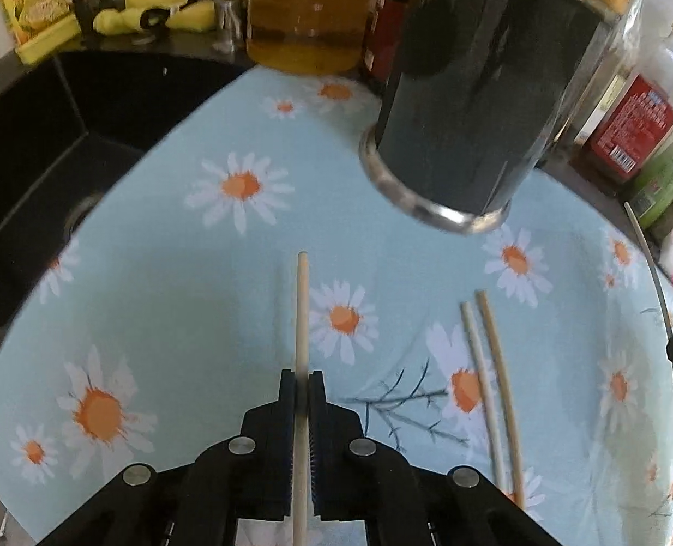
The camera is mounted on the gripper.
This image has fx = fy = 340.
(1) Which object has the greater depth, the point at [482, 56] or the point at [358, 309]?
Solution: The point at [358, 309].
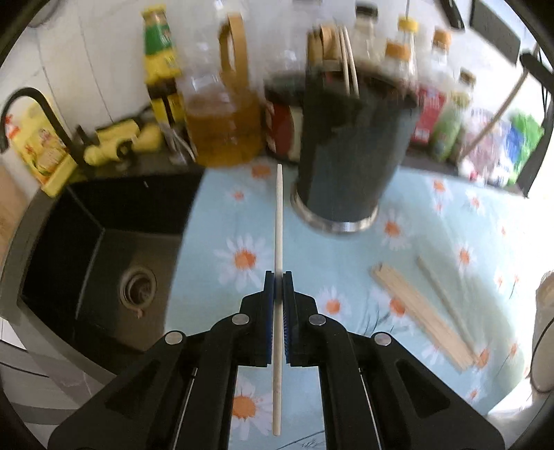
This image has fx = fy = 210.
(2) Which object has the greater depth, the point at [291, 293] or the point at [156, 105]?
Solution: The point at [156, 105].
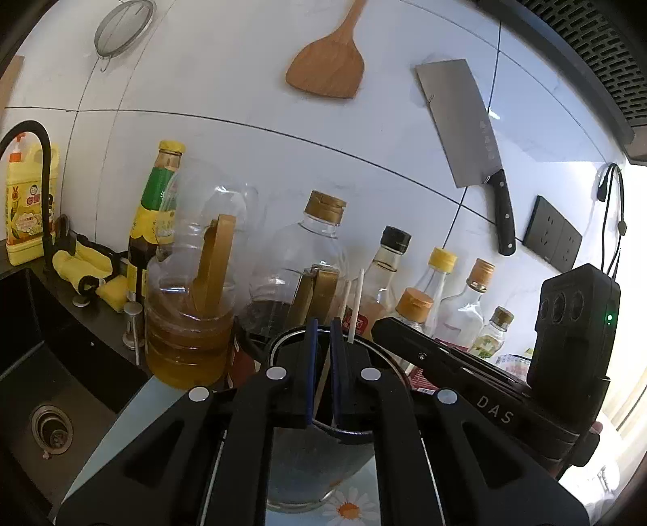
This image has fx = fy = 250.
(3) Which object has the greater depth, the point at [159, 324] or the point at [506, 138]?
Solution: The point at [506, 138].
